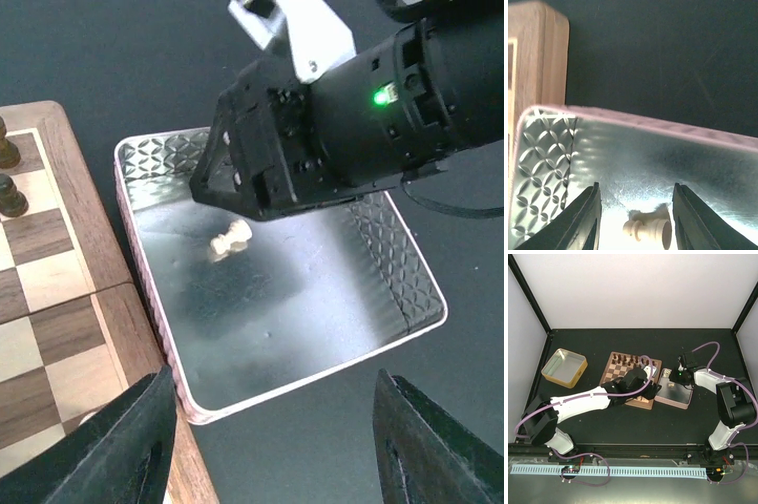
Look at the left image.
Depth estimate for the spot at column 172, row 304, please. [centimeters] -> 26.2 cm.
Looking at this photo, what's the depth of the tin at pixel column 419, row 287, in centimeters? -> 27.4 cm.
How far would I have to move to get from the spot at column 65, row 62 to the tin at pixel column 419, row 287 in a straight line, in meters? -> 0.318 m.
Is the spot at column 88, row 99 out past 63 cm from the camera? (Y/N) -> N.
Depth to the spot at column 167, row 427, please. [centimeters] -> 9.1 cm.
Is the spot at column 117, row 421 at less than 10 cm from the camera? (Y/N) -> Y.
